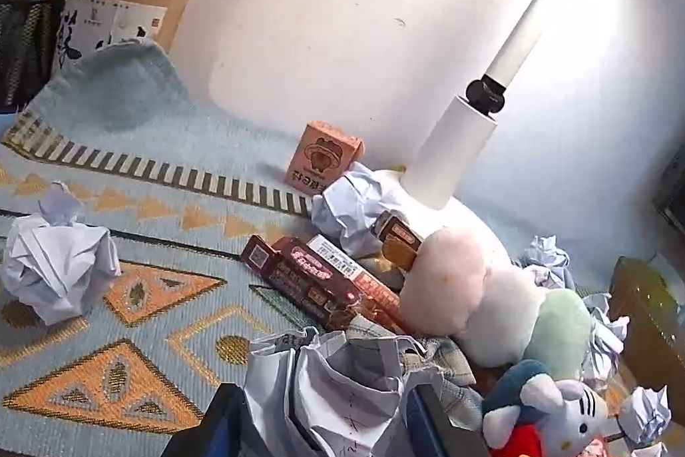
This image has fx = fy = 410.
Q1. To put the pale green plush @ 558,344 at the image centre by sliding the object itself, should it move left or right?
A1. left

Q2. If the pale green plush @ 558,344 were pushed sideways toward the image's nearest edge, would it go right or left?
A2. right

